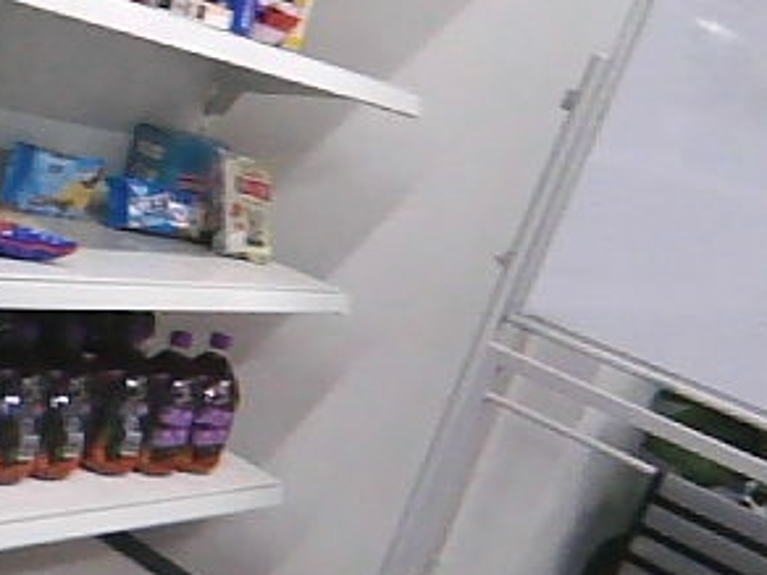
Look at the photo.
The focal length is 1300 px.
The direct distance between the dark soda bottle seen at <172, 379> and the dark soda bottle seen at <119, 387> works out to 8.2cm.
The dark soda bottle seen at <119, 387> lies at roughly 167.6cm from the camera.
